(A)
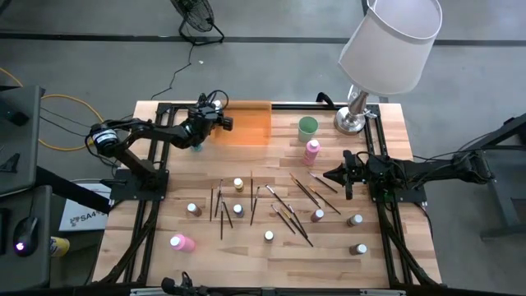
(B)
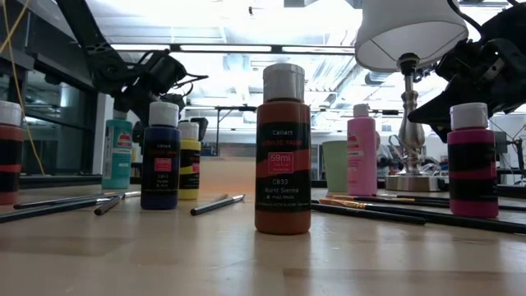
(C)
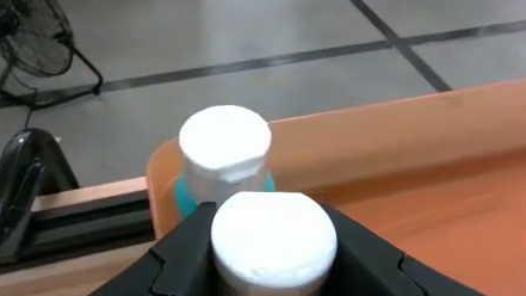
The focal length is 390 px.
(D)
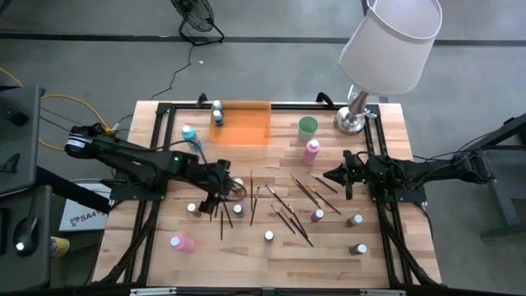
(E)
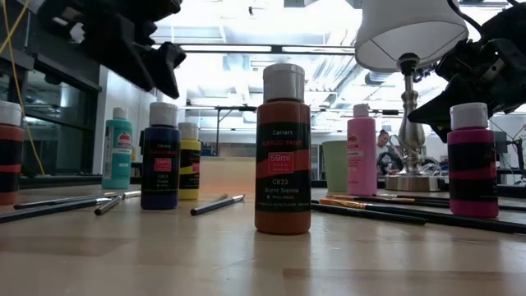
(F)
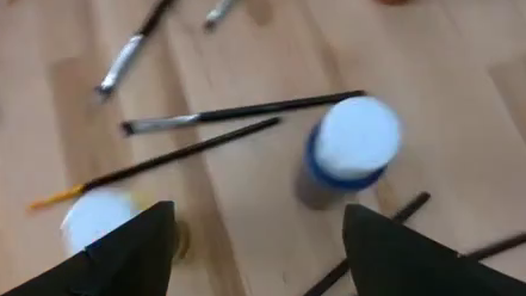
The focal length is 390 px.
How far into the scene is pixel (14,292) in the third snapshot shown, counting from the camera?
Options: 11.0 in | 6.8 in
6.8 in
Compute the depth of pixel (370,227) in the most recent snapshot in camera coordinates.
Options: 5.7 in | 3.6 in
3.6 in
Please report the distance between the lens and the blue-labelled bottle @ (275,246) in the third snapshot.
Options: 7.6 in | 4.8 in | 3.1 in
3.1 in
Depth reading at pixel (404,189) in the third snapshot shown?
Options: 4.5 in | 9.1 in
9.1 in
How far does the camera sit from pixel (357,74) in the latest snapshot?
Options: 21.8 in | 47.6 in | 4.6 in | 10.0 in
10.0 in
